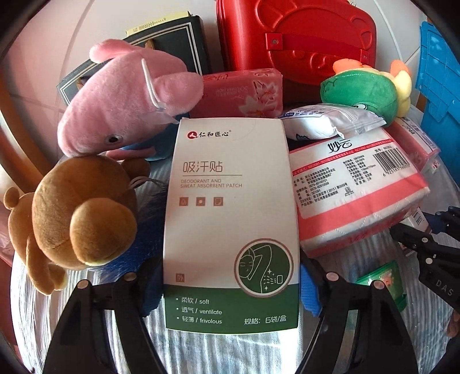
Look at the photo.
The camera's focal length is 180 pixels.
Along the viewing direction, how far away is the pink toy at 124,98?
Around 0.081 meters.
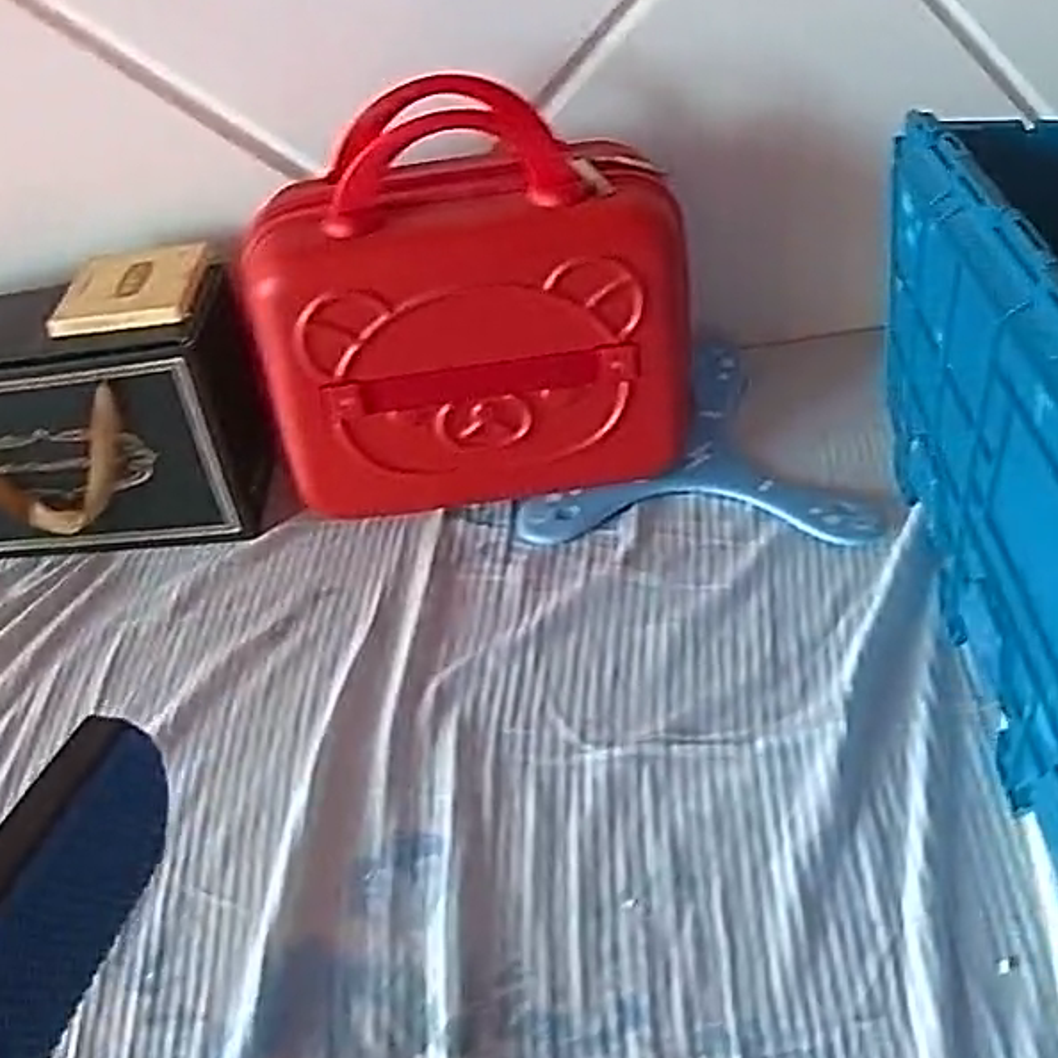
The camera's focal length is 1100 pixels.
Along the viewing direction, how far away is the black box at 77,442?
Around 0.705 meters.
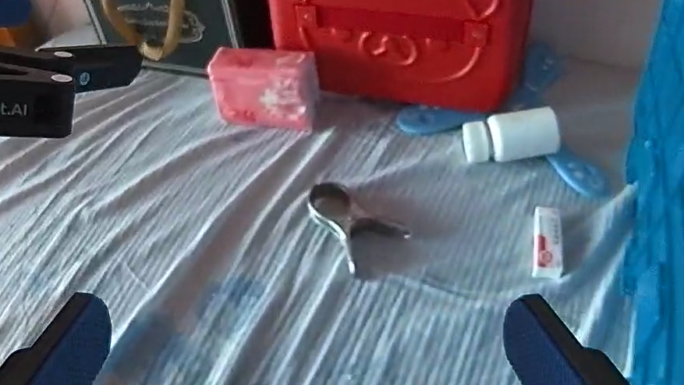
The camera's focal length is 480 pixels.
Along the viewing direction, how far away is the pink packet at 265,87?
Around 0.535 meters.
